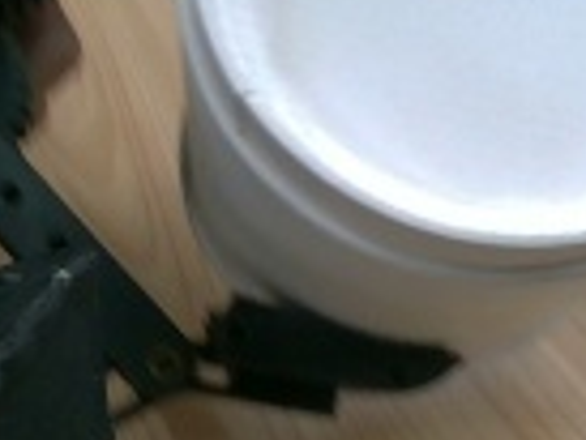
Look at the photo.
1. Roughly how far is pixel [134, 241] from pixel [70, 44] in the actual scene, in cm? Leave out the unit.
8.3
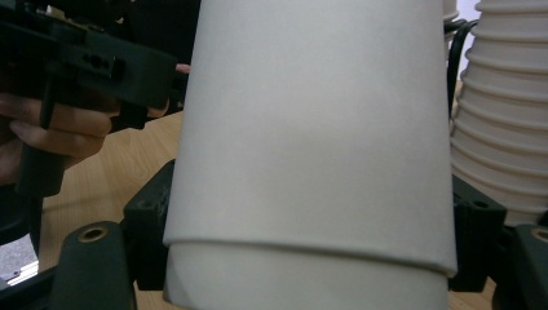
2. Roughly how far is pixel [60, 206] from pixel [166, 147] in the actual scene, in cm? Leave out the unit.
13.1
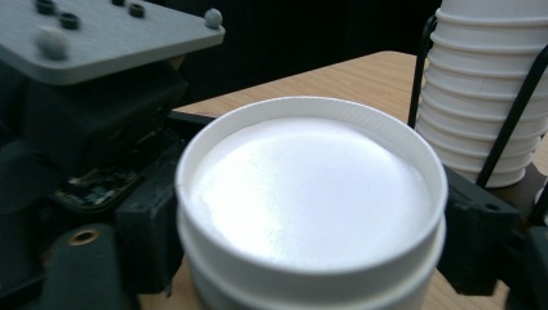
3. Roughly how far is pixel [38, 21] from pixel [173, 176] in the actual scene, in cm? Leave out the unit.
4.6
